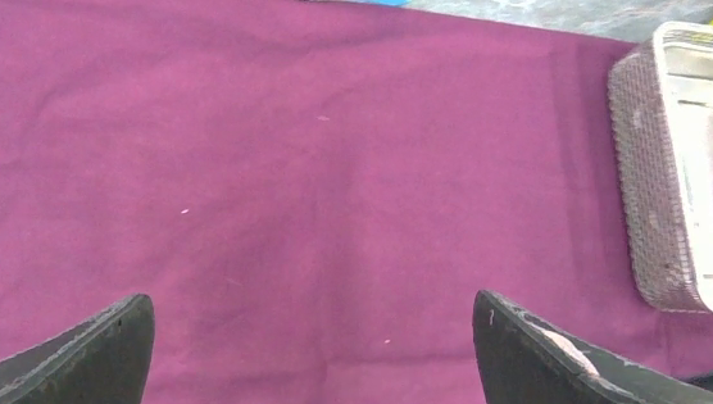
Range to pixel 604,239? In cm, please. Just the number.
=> 50.3
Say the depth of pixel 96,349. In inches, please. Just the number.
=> 4.1
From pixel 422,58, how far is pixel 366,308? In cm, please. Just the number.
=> 22.2
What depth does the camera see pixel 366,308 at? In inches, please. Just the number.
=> 16.4
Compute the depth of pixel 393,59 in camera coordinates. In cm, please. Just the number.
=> 48.1
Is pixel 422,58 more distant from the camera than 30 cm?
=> Yes
